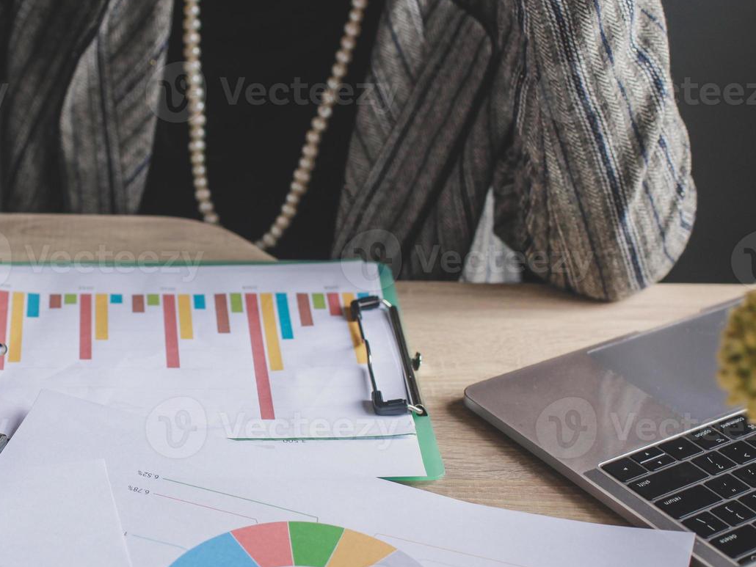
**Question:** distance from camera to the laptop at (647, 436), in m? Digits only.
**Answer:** 0.748

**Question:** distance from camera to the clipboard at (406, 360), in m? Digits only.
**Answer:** 0.806

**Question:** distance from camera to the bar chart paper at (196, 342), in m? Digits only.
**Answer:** 0.823

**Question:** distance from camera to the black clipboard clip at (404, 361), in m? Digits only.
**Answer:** 0.807

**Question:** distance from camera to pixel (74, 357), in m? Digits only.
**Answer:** 0.802

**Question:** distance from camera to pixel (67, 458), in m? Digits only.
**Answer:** 0.712

